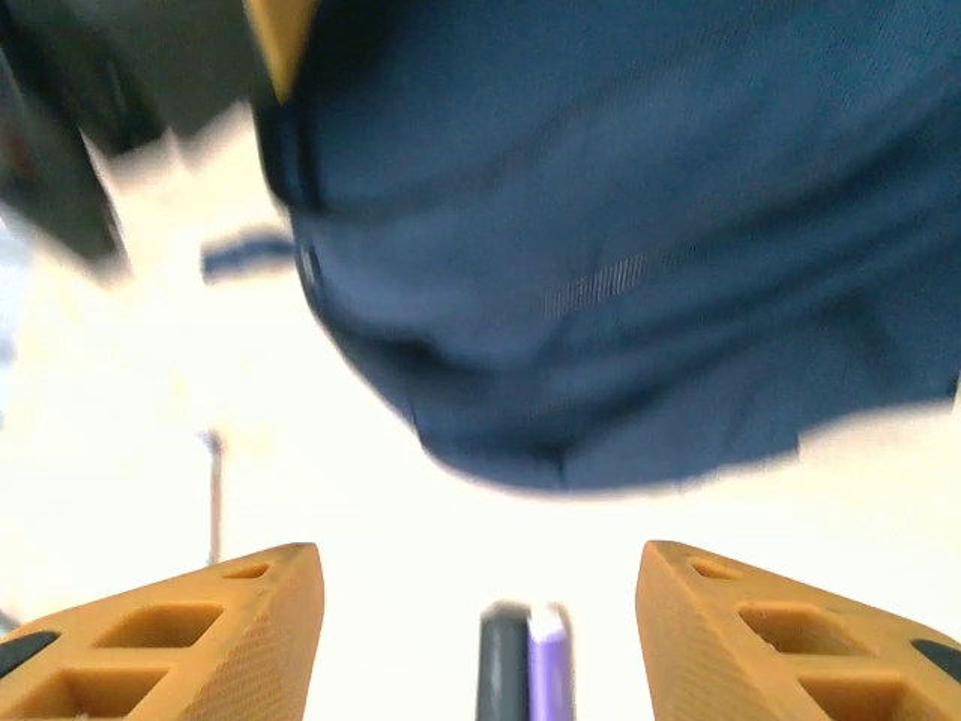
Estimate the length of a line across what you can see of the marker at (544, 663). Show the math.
Actual span ≈ 1.7 cm
Edges: (529, 663), (571, 663)
Span in pixels = 571 - 529 = 42 px
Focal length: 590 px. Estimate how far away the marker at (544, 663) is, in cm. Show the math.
Distance from the camera = focal length * actual span / span in pixels = 590 * 1.7 / 42 = 23.9 cm
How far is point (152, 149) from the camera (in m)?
0.17
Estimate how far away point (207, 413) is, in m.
0.41
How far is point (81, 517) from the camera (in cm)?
48.4
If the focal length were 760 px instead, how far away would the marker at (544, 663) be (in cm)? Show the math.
Distance from the camera = focal length * actual span / span in pixels = 760 * 1.7 / 42 = 30.8 cm
